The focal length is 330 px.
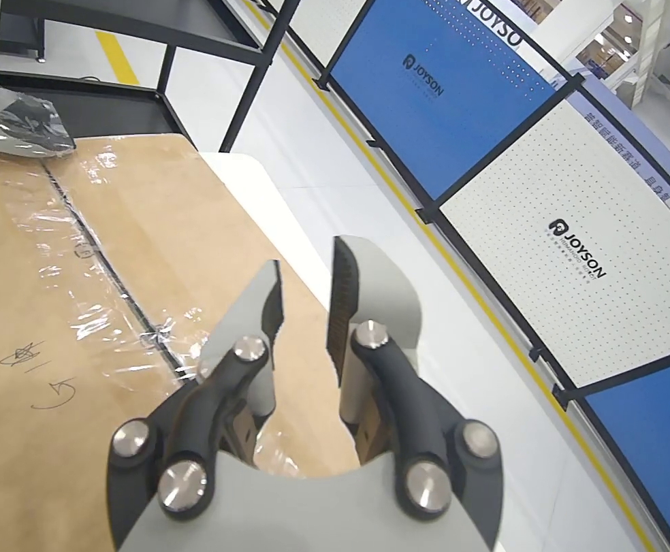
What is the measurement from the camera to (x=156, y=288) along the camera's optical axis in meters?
0.197

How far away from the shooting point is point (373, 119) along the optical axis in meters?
2.144

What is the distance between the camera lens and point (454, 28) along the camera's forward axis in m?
1.684

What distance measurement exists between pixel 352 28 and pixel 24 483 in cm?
263.1

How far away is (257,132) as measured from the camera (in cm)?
170.6

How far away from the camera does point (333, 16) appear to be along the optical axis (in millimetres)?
2207

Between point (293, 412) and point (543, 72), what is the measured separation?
2.014 m

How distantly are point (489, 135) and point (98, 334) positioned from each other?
197.0 centimetres

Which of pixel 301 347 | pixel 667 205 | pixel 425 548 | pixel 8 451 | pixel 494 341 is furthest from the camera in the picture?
pixel 494 341

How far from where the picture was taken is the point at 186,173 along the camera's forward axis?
0.253m

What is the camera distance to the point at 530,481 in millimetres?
1453

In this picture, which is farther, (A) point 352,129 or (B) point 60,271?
(A) point 352,129

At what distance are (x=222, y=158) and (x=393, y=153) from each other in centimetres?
176.9

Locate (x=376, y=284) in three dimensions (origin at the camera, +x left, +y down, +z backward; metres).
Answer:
(-0.011, 0.004, -0.095)

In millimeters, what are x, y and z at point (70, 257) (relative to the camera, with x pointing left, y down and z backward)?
(150, -8, -177)

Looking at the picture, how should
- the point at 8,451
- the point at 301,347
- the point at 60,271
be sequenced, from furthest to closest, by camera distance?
the point at 301,347 → the point at 60,271 → the point at 8,451

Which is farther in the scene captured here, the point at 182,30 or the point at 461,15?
the point at 461,15

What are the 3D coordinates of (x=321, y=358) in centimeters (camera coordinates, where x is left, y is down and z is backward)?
(1.1, 6.1, -23.7)

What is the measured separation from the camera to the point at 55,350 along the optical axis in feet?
0.503

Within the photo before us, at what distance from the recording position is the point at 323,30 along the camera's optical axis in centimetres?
229.3

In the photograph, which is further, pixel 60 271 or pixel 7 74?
pixel 7 74

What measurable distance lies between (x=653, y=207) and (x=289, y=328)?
74.17 inches

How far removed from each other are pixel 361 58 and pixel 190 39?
6.512 ft
